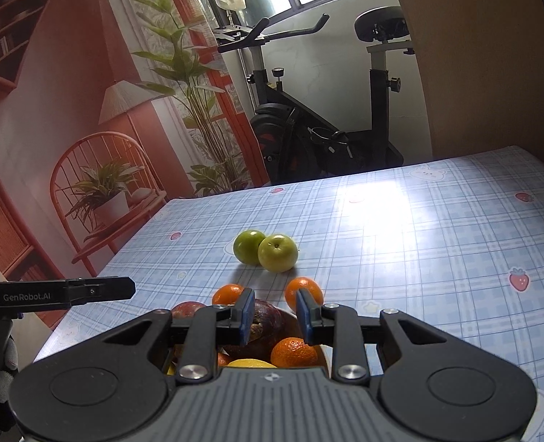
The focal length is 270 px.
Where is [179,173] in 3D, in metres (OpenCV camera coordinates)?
(-0.372, -0.192, 1.036)

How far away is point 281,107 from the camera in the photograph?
1.13 m

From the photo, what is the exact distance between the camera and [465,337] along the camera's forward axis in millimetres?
167

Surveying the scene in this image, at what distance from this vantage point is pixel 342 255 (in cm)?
31.4

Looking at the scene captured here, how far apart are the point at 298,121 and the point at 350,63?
39.5 centimetres

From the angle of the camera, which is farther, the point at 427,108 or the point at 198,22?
the point at 198,22

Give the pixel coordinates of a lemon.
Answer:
(251, 363)

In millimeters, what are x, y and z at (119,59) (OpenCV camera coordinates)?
(-564, -607, 759)

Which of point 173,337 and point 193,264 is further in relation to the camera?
point 193,264

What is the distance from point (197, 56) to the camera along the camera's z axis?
0.96 metres

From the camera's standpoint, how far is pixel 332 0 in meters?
0.91

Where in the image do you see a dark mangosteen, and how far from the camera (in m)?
(265, 320), 0.211 m

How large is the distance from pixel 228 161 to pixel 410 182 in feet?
2.97

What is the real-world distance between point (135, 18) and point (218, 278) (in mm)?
1068

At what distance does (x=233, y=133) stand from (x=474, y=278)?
111.1 cm

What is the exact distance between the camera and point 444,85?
40.3cm

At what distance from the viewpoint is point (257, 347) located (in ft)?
0.66

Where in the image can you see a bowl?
(323, 354)

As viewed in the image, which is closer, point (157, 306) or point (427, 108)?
point (157, 306)

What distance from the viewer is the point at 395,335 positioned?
7.0 centimetres
